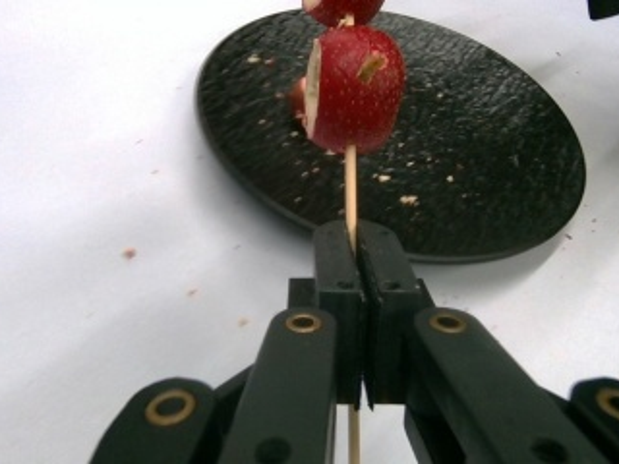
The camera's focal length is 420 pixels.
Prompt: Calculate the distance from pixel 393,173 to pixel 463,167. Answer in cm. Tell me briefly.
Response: Pixel 393,173 and pixel 463,167 are 4.0 cm apart.

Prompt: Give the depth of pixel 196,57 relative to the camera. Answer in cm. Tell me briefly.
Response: From the lens, pixel 196,57 is about 26.5 cm away.

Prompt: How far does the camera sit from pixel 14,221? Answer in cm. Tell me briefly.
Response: The range from the camera to pixel 14,221 is 17.5 cm.

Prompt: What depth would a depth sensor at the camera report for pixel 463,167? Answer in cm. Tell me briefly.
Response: Measured from the camera, pixel 463,167 is 22.1 cm away.

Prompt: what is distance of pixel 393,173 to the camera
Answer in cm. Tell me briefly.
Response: Pixel 393,173 has a depth from the camera of 21.1 cm.

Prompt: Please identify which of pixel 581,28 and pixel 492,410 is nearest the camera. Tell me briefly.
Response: Of pixel 492,410 and pixel 581,28, the one nearer the lens is pixel 492,410.

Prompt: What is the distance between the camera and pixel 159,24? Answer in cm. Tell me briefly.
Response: The camera is separated from pixel 159,24 by 28.3 cm.

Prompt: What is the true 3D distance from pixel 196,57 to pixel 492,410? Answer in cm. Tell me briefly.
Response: From pixel 196,57 to pixel 492,410 it is 27.1 cm.

